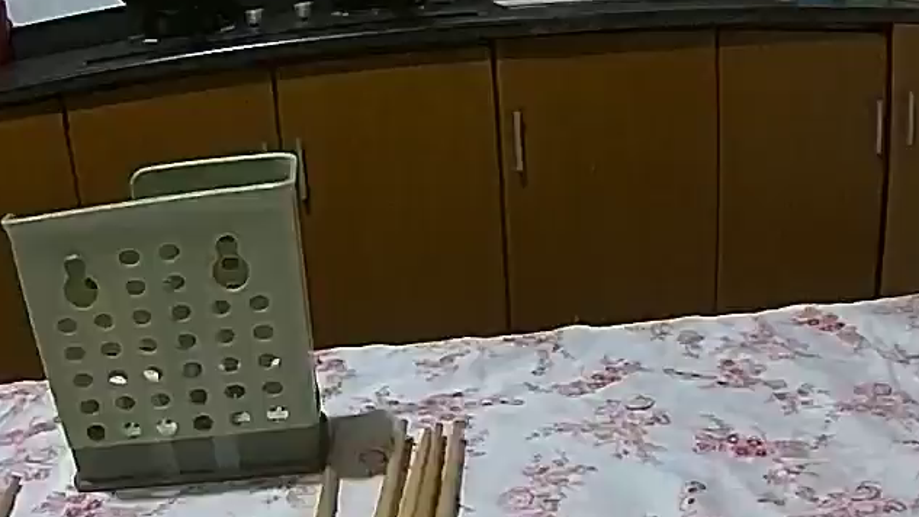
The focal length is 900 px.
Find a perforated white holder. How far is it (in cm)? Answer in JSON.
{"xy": [164, 305], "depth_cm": 39.3}
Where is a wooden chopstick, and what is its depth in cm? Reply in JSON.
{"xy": [325, 503], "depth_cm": 40.1}
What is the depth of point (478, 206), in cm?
158.3
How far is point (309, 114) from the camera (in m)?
1.499
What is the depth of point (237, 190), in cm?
37.1
